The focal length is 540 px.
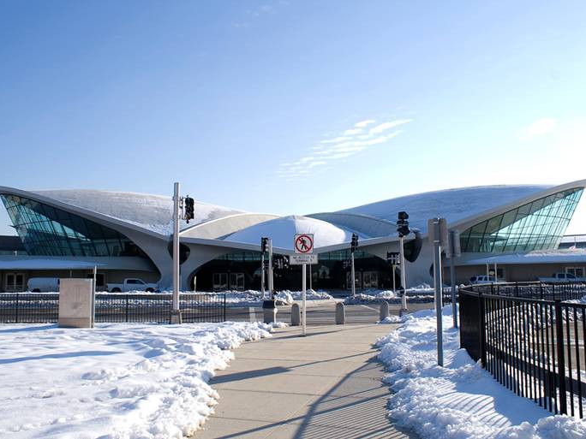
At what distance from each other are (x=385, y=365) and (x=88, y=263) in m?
58.8

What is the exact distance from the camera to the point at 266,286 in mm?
66721

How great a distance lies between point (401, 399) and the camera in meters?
7.55

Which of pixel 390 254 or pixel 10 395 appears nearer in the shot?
pixel 10 395

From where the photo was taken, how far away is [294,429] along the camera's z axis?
6.41 meters

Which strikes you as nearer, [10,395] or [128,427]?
[128,427]

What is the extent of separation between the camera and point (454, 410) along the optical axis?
634cm

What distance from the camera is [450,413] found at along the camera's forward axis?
6.14 m

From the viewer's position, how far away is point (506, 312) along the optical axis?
8.33 metres

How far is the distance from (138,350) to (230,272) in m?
55.1

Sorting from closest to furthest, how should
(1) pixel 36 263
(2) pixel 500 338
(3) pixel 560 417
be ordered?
(3) pixel 560 417, (2) pixel 500 338, (1) pixel 36 263

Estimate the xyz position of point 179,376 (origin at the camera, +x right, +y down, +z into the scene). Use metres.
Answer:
(-1.86, 2.59, 8.85)

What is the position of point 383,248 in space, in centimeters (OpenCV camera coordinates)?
(1083, 350, 6486)

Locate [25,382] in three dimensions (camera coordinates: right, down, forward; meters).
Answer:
(-4.21, 2.57, 8.45)

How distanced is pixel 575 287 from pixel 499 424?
87.8ft

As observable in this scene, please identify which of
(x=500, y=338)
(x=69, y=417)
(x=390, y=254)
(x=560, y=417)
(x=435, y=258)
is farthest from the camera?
(x=390, y=254)

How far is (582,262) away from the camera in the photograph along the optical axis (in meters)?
63.9

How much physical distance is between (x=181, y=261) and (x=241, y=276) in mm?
7560

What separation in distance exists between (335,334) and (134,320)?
32.6 feet

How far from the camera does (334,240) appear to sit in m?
65.2

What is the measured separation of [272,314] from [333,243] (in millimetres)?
45045

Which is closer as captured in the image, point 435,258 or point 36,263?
point 435,258

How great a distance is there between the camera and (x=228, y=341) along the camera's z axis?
43.8ft
